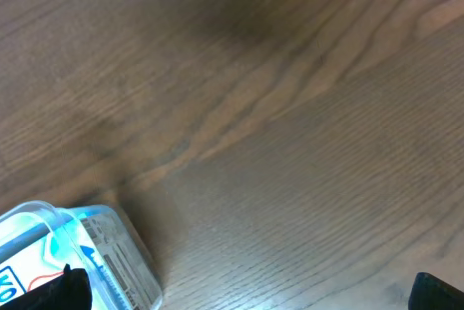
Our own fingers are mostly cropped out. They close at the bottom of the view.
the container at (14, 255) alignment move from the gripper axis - Left 8.1 inches / down 4.2 inches.
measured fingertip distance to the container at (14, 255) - 11.0 inches.
